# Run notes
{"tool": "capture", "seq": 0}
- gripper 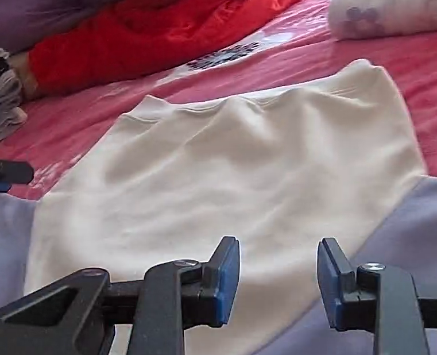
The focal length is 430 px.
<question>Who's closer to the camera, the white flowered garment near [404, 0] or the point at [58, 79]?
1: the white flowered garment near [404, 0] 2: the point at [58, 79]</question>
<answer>1</answer>
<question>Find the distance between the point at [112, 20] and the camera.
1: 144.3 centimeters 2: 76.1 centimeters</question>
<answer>2</answer>
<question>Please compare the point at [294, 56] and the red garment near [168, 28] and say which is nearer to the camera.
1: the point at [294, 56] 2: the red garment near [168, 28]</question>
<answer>1</answer>
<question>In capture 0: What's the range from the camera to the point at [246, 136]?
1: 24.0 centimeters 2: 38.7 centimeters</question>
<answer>2</answer>
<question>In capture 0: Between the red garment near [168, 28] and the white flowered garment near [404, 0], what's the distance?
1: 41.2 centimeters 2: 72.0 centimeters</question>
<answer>1</answer>
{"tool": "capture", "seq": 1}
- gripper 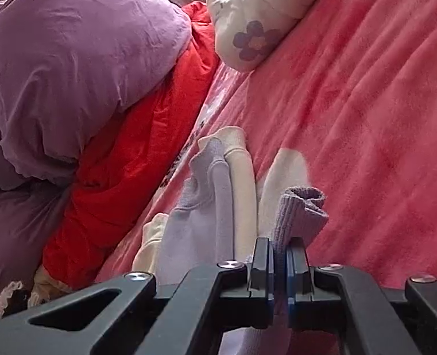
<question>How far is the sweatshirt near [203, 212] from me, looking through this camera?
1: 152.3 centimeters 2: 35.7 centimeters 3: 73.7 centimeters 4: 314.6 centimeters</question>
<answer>2</answer>
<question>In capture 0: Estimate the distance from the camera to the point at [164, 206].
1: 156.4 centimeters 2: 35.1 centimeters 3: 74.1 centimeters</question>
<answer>2</answer>
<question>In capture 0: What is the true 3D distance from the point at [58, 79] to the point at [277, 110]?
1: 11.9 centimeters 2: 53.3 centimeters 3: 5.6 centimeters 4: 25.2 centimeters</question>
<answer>2</answer>
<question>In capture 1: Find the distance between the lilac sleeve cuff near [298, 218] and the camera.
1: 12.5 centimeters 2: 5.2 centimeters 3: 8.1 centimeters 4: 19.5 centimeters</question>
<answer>1</answer>
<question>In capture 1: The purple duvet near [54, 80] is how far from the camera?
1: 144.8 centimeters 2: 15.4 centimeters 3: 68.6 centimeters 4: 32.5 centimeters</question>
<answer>3</answer>
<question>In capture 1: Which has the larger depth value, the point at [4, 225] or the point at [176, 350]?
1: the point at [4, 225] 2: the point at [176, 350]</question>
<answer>1</answer>
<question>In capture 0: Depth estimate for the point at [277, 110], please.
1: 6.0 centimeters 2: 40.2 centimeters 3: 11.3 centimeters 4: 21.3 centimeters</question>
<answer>2</answer>
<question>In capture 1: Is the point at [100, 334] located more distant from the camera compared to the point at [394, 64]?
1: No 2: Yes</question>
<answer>1</answer>
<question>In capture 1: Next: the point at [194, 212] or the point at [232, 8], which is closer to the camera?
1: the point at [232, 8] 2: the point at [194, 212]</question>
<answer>2</answer>
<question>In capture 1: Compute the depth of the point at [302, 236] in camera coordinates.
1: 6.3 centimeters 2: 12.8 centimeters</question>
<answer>2</answer>
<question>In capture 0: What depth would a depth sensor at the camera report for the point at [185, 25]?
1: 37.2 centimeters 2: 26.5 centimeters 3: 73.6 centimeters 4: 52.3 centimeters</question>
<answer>3</answer>
